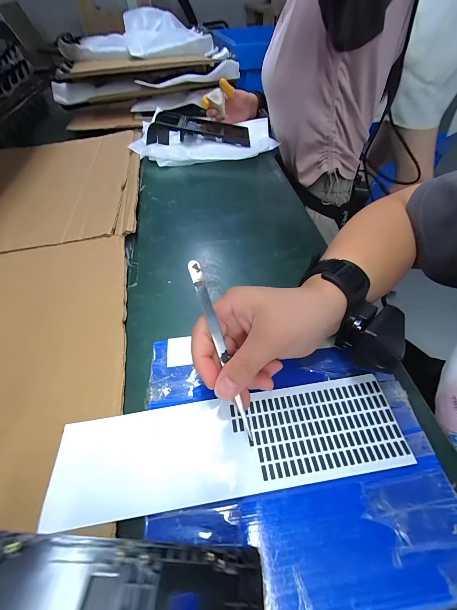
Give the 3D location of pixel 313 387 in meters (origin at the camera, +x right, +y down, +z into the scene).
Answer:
(0.070, 0.068, 0.209)

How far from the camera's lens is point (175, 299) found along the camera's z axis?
28.6 cm

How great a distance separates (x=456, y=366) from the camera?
0.223 metres

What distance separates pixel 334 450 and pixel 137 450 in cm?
14.4

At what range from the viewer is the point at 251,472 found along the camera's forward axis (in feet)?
0.576

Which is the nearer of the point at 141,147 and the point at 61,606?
the point at 61,606

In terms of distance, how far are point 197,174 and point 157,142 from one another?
0.117 meters

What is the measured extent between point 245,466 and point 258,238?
0.272 metres

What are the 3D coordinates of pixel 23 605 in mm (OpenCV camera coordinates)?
(-71, 104, 87)

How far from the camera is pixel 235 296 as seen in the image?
18.5 centimetres

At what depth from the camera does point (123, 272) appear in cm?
29.7

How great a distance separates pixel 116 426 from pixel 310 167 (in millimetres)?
599

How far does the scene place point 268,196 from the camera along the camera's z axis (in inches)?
16.65

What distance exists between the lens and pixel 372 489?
169 millimetres

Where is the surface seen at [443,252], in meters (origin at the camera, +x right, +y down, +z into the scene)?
(0.201, -0.049, 0.236)

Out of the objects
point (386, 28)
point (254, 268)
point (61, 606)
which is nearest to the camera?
point (61, 606)

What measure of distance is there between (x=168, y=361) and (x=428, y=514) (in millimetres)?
212

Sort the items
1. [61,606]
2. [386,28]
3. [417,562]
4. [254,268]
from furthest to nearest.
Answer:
[386,28] → [254,268] → [417,562] → [61,606]

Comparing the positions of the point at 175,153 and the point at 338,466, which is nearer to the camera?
the point at 338,466

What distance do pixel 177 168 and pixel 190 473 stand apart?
50.6cm

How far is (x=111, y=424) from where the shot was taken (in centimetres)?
19.8

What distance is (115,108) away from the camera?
655 mm
